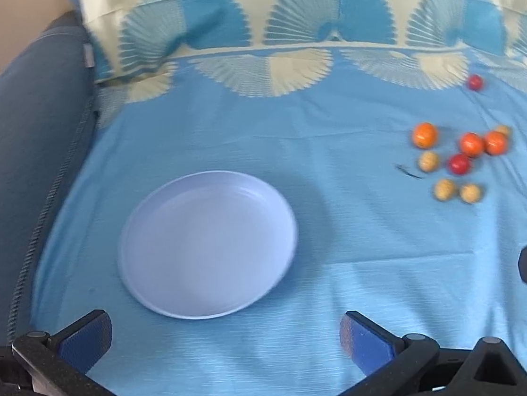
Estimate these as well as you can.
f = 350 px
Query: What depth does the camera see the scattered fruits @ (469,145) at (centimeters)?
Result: The camera is 40.9 centimeters from the scattered fruits @ (469,145).
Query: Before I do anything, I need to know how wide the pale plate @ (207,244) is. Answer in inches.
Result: About 8.0 inches.
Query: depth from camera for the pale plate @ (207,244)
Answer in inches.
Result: The depth is 15.9 inches.
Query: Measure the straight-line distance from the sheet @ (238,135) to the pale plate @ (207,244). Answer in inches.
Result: About 7.7 inches.
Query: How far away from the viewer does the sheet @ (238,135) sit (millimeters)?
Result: Roughly 513 millimeters.
